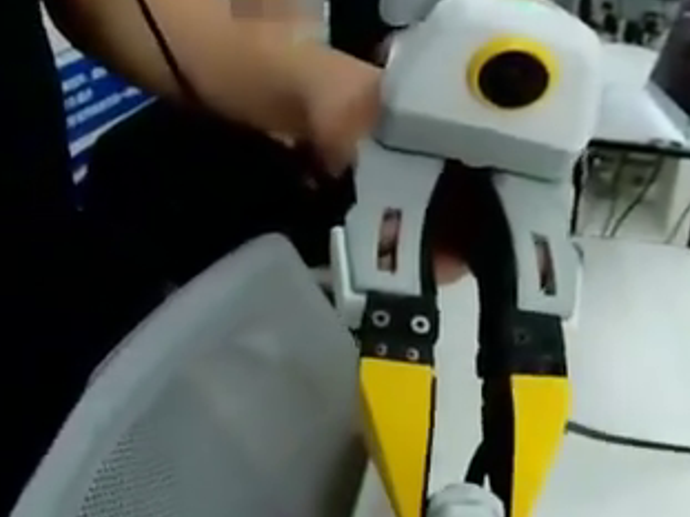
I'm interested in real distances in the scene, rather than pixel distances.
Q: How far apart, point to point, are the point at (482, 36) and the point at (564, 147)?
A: 5.0 cm
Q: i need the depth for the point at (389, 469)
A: 11.6 cm
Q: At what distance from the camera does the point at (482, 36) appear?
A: 12.6 cm
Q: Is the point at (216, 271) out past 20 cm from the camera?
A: Yes
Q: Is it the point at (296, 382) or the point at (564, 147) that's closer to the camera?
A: The point at (564, 147)
